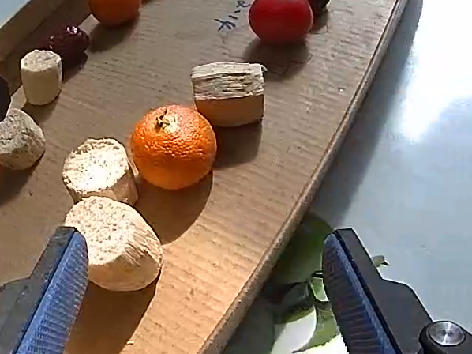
Q: After mirroring the image top-to-bottom, which would appear higher, the orange near x=172, y=139 or the beige chunk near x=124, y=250?
[a] the beige chunk
[b] the orange
A: [a] the beige chunk
Q: Suppose the beige chunk gets flicked horizontally so it crosses the whole picture before leaving. Does it go left or right?
[a] left
[b] right
A: [b] right
Q: Which way should the beige chunk slide to get closer to the centre of the photo, left or right?
[a] right
[b] left
A: [a] right
